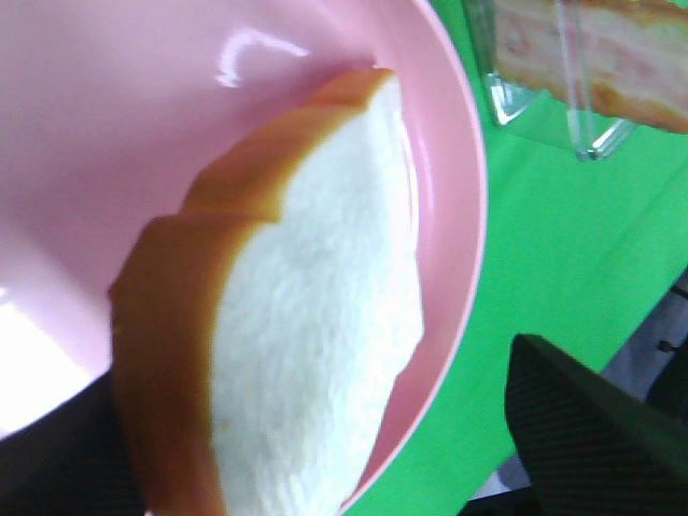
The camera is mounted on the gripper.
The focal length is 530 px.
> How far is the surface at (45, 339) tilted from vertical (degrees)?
86
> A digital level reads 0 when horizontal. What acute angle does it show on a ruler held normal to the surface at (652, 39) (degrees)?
11
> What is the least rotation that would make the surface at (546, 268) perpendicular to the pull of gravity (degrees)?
0
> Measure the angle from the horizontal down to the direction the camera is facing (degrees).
48
